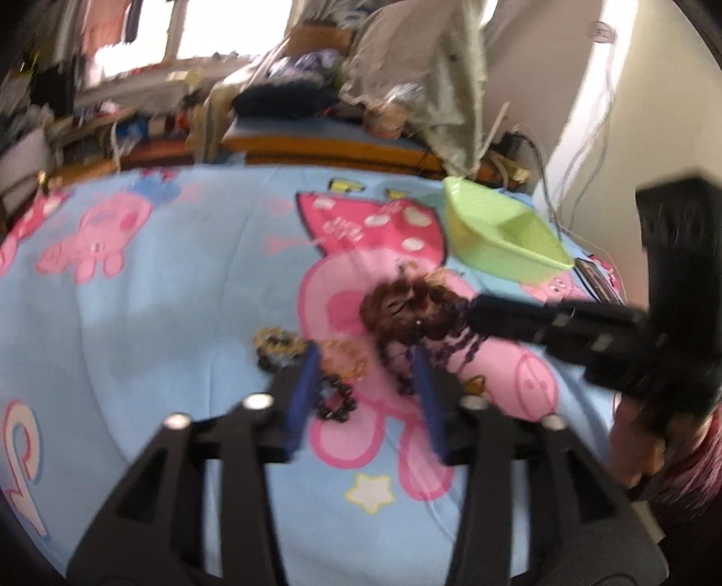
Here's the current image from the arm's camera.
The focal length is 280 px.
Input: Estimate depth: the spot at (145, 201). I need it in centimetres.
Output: Its depth is about 25.7 centimetres.
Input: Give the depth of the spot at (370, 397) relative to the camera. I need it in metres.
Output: It's about 0.171 metres away.
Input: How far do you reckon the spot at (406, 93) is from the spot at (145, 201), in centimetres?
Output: Close to 50.9 centimetres.
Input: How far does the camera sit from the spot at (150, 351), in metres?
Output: The camera is 0.146 metres from the spot at (150, 351).
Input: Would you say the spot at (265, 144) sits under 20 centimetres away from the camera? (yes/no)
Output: No.
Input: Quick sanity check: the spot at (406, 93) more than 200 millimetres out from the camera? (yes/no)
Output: Yes.
